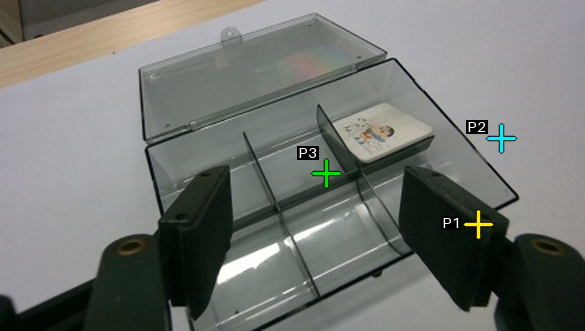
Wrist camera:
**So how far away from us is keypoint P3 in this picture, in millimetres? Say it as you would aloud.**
two hundred twenty-one millimetres

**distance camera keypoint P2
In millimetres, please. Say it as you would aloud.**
two hundred forty millimetres

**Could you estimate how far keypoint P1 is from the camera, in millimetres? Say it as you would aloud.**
sixty-six millimetres

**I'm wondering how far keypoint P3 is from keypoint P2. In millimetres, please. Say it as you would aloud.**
one hundred forty-eight millimetres

